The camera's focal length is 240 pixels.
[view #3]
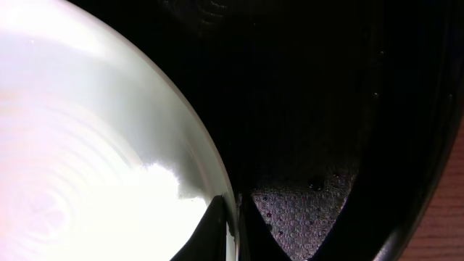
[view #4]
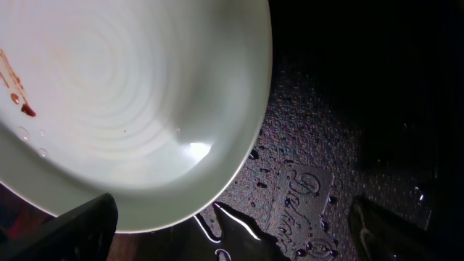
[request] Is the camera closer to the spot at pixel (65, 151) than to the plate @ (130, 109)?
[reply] No.
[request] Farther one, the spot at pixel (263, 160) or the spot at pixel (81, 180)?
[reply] The spot at pixel (81, 180).
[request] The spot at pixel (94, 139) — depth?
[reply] 0.140 meters.
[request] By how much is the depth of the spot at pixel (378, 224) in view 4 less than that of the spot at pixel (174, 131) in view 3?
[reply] 0.023 meters.
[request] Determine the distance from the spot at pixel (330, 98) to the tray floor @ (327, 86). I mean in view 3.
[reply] 0.005 meters.
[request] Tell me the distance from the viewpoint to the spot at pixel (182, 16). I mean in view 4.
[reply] 0.104 meters.
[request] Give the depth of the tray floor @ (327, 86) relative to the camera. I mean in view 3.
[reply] 0.095 meters.
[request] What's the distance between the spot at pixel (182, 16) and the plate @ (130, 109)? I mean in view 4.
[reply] 0.056 meters.
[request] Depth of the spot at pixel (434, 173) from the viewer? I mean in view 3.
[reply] 0.086 meters.
